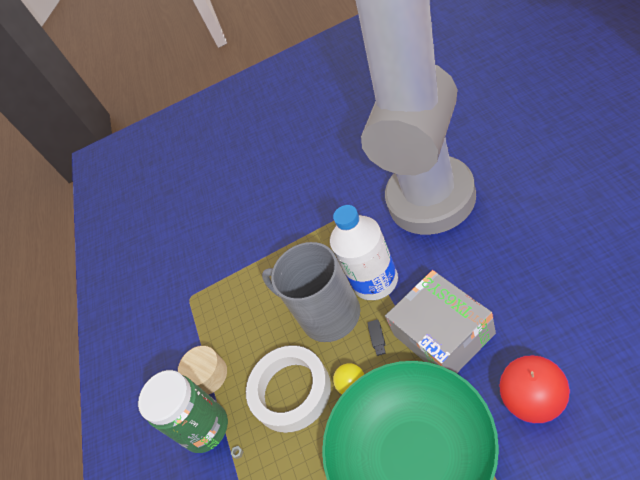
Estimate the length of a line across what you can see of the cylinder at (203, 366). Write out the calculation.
Physical span ≈ 6.5 cm
Edges: (186, 354), (223, 381)
Span in pixels = sqrt((223 - 186)^2 + (381 - 354)^2) = 46 px
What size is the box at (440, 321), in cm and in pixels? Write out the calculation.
Physical span ≈ 10.7 cm
Edges: (410, 292), (474, 354)
Span in pixels = sqrt((474 - 410)^2 + (354 - 292)^2) = 89 px
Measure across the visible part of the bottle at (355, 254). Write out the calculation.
Physical span ≈ 6.2 cm
Edges: (340, 262), (384, 240)
Span in pixels = sqrt((384 - 340)^2 + (262 - 240)^2) = 49 px
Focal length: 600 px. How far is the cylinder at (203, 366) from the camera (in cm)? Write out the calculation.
Depth = focal length * physical span / span in pixels = 600 * 6.5 / 46 = 84.8 cm
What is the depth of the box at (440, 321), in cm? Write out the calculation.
Depth = focal length * physical span / span in pixels = 600 * 10.7 / 89 = 72.1 cm
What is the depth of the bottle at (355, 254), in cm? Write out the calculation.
Depth = focal length * physical span / span in pixels = 600 * 6.2 / 49 = 75.9 cm
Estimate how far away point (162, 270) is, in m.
0.992
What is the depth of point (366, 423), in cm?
71.3
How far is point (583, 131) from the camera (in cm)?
88.7
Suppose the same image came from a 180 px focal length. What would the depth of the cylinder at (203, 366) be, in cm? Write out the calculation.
Depth = focal length * physical span / span in pixels = 180 * 6.5 / 46 = 25.4 cm
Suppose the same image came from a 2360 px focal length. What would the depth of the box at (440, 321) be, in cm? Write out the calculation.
Depth = focal length * physical span / span in pixels = 2360 * 10.7 / 89 = 283.7 cm
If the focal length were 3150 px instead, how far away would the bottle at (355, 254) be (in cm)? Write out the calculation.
Depth = focal length * physical span / span in pixels = 3150 * 6.2 / 49 = 398.6 cm
